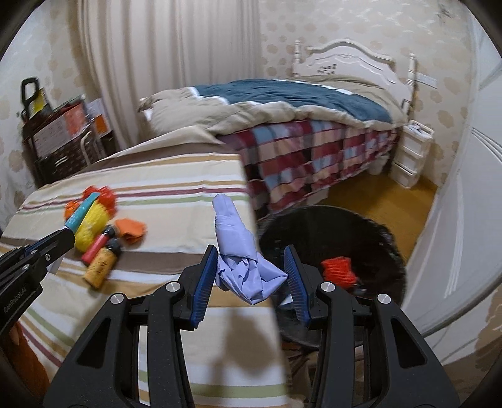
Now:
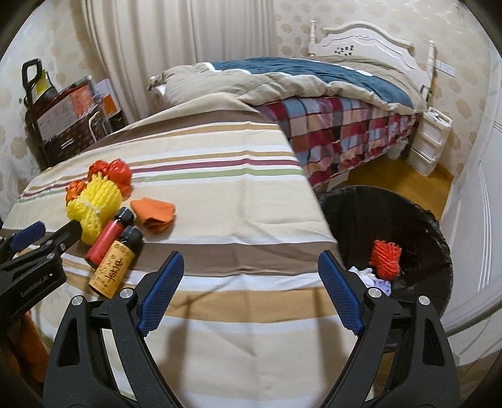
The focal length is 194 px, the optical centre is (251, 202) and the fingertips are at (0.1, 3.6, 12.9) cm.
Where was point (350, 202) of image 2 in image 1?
[302, 220]
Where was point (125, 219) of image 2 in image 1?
[110, 233]
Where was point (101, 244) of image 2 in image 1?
[92, 250]
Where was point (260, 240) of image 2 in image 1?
[201, 250]
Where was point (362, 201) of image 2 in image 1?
[315, 219]
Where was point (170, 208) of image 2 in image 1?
[142, 226]
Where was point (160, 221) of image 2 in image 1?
[133, 235]
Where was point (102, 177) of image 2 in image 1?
[93, 201]
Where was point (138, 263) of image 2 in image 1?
[117, 264]
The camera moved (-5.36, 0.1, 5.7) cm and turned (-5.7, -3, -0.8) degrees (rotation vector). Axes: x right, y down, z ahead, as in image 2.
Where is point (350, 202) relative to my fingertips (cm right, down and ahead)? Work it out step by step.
Match in image 1: (302, 220)
Lens distortion: too large to triangulate
Estimated depth: about 30.2 cm
Right of the camera: about 17.1 cm
Down from the camera: about 0.0 cm
Offset = (right, down, depth) - fingertips = (17.1, 0.0, 30.2) - (0.1, 3.6, 12.9) = (17.0, -3.6, 17.3) cm
Between the fingers? no
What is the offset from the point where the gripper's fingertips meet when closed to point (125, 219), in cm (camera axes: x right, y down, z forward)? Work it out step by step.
Match in image 1: (110, 233)
Lens distortion: too large to triangulate
Estimated depth: about 16.2 cm
Right of the camera: about -12.5 cm
Down from the camera: about 1.7 cm
Offset = (right, down, depth) - fingertips = (-12.5, 1.7, 16.2) - (0.1, 3.6, 12.9) = (-12.6, -1.9, 3.3) cm
Between the fingers? no
